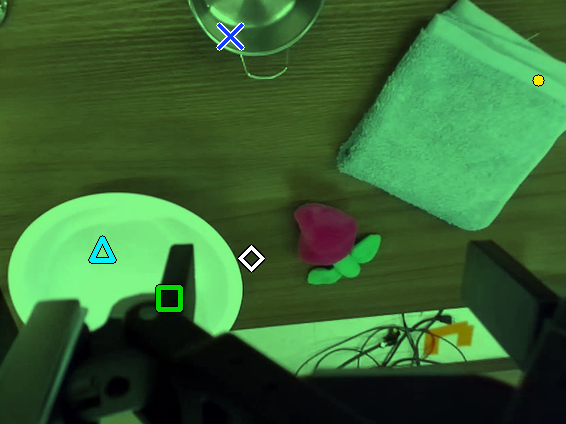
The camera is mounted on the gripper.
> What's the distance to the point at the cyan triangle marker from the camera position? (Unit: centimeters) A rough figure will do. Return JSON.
{"answer_cm": 48}
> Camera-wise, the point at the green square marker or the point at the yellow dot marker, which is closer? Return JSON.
{"answer": "point at the green square marker"}
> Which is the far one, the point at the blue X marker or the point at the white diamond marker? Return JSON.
{"answer": "point at the white diamond marker"}
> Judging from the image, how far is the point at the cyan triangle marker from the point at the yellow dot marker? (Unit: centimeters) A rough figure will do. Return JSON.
{"answer_cm": 41}
